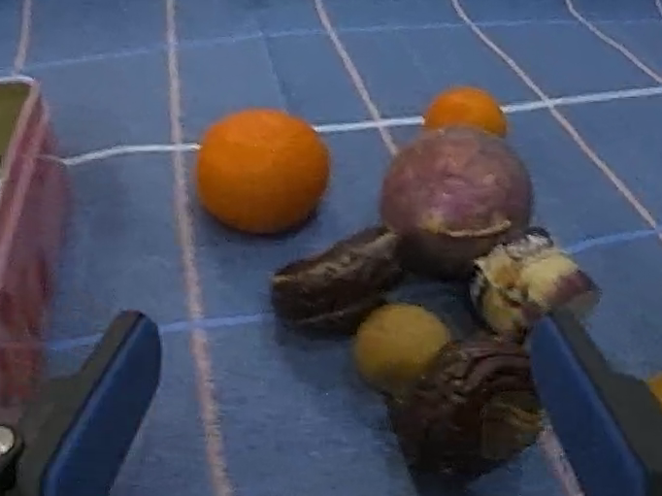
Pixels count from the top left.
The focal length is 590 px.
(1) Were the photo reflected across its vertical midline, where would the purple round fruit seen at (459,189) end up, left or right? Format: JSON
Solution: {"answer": "left"}
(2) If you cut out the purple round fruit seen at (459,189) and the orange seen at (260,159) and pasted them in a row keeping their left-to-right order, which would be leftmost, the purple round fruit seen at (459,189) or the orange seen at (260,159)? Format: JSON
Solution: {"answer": "the orange"}
